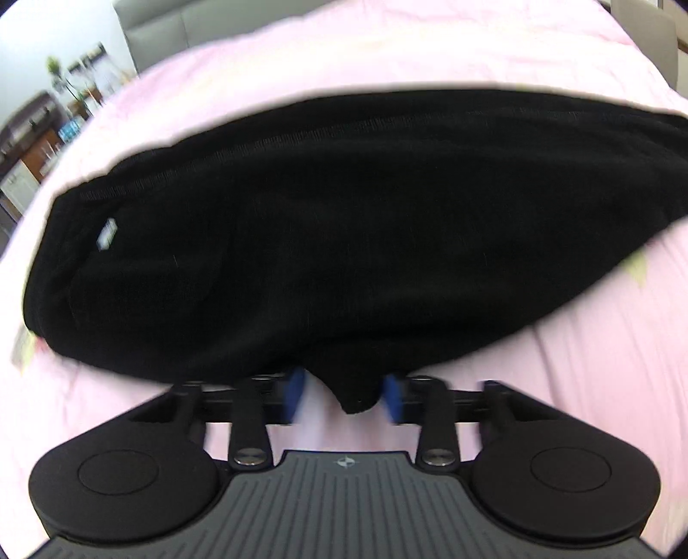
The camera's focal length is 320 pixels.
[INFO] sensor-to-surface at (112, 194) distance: 244 millimeters
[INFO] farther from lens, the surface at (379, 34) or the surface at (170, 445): the surface at (379, 34)
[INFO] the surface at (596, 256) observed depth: 148 millimeters
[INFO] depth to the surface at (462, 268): 158 millimeters
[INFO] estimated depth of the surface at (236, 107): 400 millimeters
